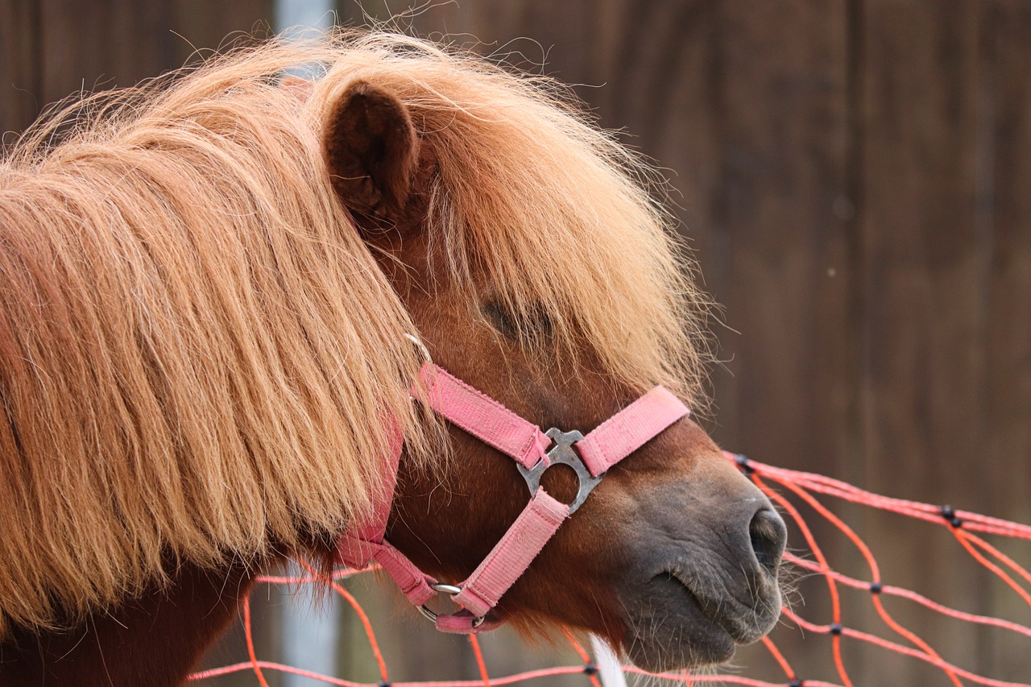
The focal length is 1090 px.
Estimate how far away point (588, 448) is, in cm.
60.4
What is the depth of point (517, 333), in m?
0.60
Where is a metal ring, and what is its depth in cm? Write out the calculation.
Pixel: (451, 593)
Edge pixels: (430, 588), (485, 619)
Size in pixels = √((485 - 430)² + (619 - 588)²) = 63 px
True size ≈ 3.6 cm
Distance from the camera = focal length × true size / size in pixels = 1090 × 3.6 / 63 = 62.3 cm
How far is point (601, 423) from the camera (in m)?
0.61
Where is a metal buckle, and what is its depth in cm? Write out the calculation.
Pixel: (562, 459)
Edge pixels: (544, 432), (590, 491)
Size in pixels = √((590 - 544)² + (491 - 432)²) = 75 px
True size ≈ 4.1 cm
Distance from the camera = focal length × true size / size in pixels = 1090 × 4.1 / 75 = 59.6 cm
